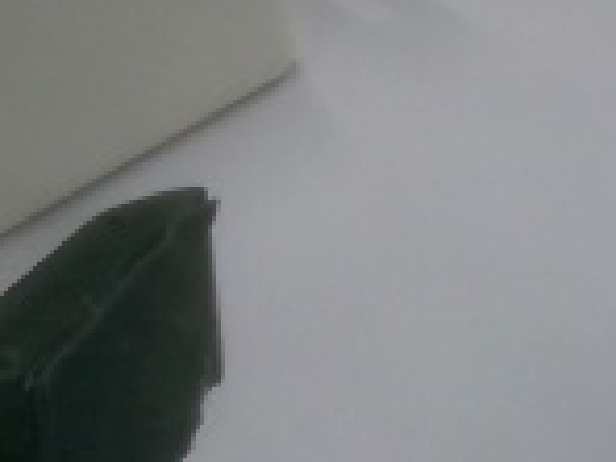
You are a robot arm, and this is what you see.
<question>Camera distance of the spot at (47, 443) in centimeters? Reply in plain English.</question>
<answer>Approximately 7.0 cm.</answer>
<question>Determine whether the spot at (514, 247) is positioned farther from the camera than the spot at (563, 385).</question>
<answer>yes</answer>
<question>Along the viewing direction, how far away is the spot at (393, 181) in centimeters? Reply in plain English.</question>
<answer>It's 33.5 cm away.</answer>
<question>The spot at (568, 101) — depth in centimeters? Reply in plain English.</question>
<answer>34.5 cm or so.</answer>
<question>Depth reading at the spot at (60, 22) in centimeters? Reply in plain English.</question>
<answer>About 32.6 cm from the camera.</answer>
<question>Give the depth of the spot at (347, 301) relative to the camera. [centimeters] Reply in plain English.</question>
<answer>It's roughly 29.9 cm from the lens.</answer>
